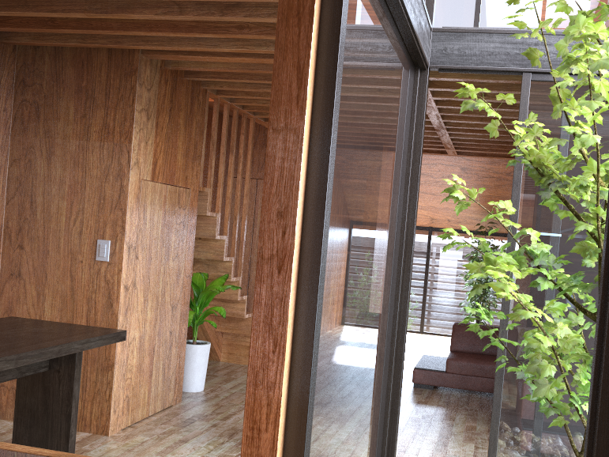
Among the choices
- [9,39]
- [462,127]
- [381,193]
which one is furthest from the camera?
[462,127]

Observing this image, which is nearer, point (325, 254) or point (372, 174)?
point (325, 254)

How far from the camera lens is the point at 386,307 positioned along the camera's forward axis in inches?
139

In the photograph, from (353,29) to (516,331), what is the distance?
2.06 metres

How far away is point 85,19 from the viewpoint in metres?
3.87

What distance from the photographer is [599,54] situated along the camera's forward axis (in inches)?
120

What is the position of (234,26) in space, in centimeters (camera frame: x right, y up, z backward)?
(-35, 103, -364)

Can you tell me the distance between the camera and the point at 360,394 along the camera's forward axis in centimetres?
302

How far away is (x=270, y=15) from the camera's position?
10.8 feet

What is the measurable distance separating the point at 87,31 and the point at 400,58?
1.73m

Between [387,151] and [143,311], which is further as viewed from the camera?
[143,311]

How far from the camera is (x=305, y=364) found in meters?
1.86

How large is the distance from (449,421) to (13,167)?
347 centimetres

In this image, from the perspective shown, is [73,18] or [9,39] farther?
[9,39]

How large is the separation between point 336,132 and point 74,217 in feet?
9.43

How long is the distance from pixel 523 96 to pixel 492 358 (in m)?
3.25

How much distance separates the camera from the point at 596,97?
2711 mm

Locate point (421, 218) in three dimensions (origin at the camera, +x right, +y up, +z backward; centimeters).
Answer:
(167, 14, -993)

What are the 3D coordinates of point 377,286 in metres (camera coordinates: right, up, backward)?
(0.34, -0.27, -3.22)

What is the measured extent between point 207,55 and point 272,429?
285cm

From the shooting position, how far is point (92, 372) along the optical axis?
4304 millimetres

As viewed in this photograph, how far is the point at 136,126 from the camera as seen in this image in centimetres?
430

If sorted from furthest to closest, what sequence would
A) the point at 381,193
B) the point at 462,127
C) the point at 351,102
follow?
the point at 462,127 > the point at 381,193 > the point at 351,102
